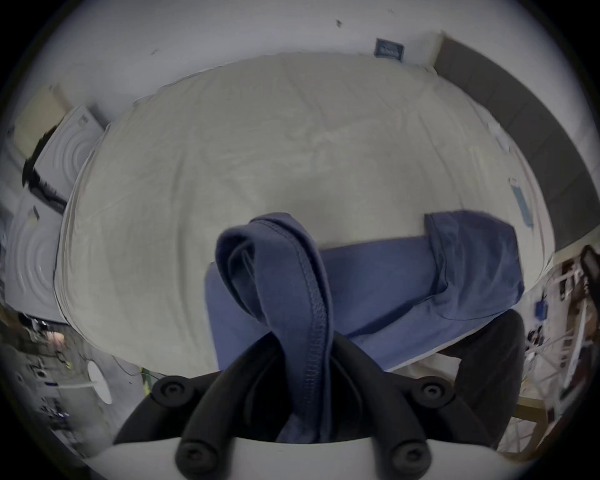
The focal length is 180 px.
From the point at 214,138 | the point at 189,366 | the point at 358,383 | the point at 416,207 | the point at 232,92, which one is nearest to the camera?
the point at 358,383

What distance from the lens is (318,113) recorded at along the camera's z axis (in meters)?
0.279

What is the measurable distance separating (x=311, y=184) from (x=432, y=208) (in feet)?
0.621

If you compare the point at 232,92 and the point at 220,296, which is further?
the point at 232,92

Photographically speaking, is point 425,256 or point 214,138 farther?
point 214,138

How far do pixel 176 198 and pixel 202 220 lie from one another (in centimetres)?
7.0

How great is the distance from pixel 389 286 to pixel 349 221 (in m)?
0.093

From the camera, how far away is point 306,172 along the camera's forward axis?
0.768 feet

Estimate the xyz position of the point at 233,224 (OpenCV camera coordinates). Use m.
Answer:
(-0.083, -0.021, 0.211)

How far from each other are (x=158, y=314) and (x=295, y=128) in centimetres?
35.6

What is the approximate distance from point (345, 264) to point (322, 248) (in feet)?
0.105

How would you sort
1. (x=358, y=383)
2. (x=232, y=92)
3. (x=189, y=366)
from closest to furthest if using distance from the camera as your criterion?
(x=358, y=383)
(x=189, y=366)
(x=232, y=92)

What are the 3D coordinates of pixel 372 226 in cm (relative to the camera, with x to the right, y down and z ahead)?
(9.0, -1.8, 21.1)

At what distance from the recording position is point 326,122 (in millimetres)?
270

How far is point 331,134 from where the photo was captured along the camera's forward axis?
0.851 ft

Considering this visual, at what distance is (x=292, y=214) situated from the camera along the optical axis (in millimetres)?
215

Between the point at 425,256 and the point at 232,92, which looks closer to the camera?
the point at 425,256

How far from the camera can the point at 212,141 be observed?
0.259 meters

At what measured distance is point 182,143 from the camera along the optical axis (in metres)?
0.263

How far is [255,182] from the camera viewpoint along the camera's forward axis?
229mm

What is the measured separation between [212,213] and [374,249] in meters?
0.211

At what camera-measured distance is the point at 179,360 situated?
0.165m

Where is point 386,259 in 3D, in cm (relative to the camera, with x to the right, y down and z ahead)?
(10.3, 2.2, 19.8)
